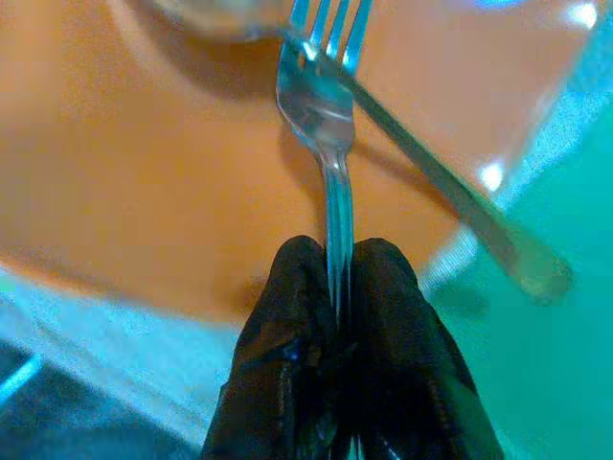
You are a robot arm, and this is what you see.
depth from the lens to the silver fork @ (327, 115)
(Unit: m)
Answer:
around 0.113 meters
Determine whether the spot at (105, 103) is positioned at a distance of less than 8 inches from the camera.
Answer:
yep
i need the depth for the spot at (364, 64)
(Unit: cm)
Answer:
around 12.4 centimeters
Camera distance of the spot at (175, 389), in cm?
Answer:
around 13.9 centimeters
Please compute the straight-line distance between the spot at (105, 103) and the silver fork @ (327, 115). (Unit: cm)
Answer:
around 6.0 centimeters
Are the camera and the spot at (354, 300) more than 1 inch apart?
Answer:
yep
